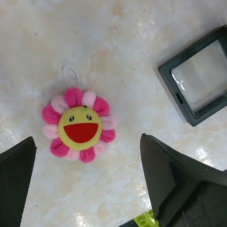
the brooch at (79, 126) measured width:
6cm.
the brooch at (79, 126) observed depth:
18cm.
